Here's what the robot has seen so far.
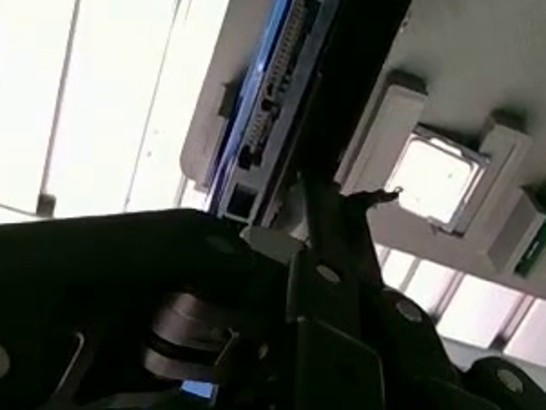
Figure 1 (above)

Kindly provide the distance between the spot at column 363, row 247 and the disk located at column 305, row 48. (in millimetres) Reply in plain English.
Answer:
Between the spot at column 363, row 247 and the disk located at column 305, row 48, the distance is 43 millimeters.
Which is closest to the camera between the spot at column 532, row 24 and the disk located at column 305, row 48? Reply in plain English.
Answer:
Between the spot at column 532, row 24 and the disk located at column 305, row 48, the one more in the foreground is the disk located at column 305, row 48.
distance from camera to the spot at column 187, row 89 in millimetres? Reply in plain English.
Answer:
The estimated depth of the spot at column 187, row 89 from the camera is 315 millimeters.
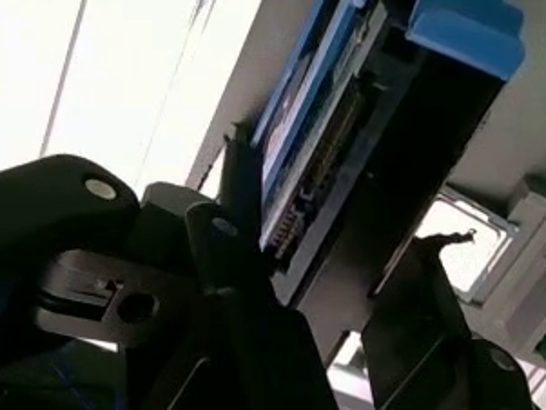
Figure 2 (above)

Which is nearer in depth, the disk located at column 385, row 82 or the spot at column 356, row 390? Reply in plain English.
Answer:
Looking at the disk located at column 385, row 82 and the spot at column 356, row 390, the camera sits closer to the disk located at column 385, row 82.
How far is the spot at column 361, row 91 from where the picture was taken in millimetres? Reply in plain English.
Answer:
Judging by eye, the spot at column 361, row 91 is 117 millimeters from the camera.
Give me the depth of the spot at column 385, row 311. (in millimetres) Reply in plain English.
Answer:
The distance between the camera and the spot at column 385, row 311 comes out to 143 millimeters.
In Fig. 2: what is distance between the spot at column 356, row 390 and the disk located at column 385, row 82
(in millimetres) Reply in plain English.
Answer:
The vector from the spot at column 356, row 390 to the disk located at column 385, row 82 has a length of 248 millimeters.
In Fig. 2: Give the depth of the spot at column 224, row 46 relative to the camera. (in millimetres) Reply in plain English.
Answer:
The spot at column 224, row 46 appears at a camera distance of 270 millimeters.
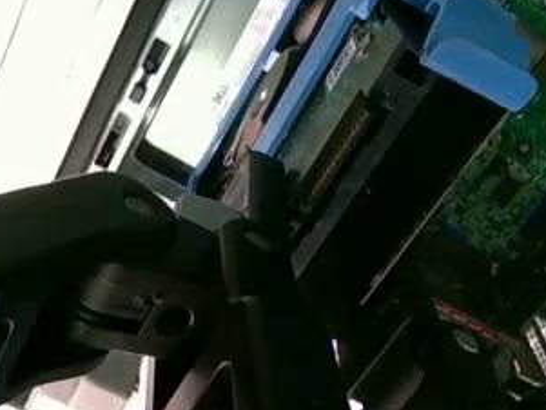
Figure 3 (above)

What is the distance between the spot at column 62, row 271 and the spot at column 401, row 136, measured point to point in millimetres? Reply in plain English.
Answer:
The straight-line distance between the spot at column 62, row 271 and the spot at column 401, row 136 is 65 millimeters.
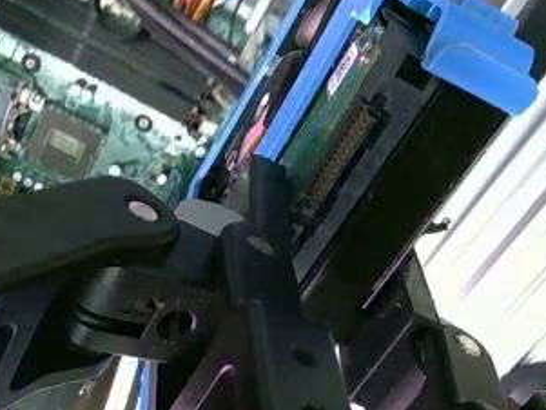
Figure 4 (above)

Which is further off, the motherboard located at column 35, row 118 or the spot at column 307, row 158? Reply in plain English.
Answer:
As for the motherboard located at column 35, row 118 and the spot at column 307, row 158, the farther away is the motherboard located at column 35, row 118.
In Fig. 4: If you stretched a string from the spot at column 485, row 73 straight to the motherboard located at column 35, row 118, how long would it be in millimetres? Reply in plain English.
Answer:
The real-world distance between the spot at column 485, row 73 and the motherboard located at column 35, row 118 is approximately 382 millimeters.
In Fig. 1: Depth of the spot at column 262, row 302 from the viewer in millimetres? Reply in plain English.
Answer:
The scene depth at the spot at column 262, row 302 is 114 millimeters.
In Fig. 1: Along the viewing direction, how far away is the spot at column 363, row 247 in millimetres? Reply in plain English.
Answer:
The distance between the lens and the spot at column 363, row 247 is 142 millimeters.
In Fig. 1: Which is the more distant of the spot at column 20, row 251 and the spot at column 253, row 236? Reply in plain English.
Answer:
From the camera's viewpoint, the farther of the spot at column 20, row 251 and the spot at column 253, row 236 is the spot at column 253, row 236.
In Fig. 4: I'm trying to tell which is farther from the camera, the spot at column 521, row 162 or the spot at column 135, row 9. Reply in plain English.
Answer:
Of the pair the spot at column 521, row 162 and the spot at column 135, row 9, the one farther out is the spot at column 521, row 162.
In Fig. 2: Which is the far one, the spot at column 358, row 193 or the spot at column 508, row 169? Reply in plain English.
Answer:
Given the spot at column 358, row 193 and the spot at column 508, row 169, the farther one from the lens is the spot at column 508, row 169.
